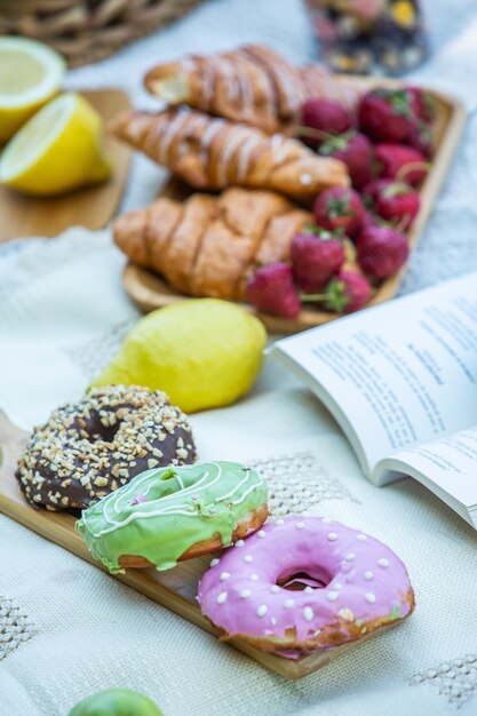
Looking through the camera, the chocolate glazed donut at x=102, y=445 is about 68.4 centimeters away.
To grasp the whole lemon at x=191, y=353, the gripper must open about 5.7 centimeters.
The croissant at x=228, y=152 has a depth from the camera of 87.7 centimeters.
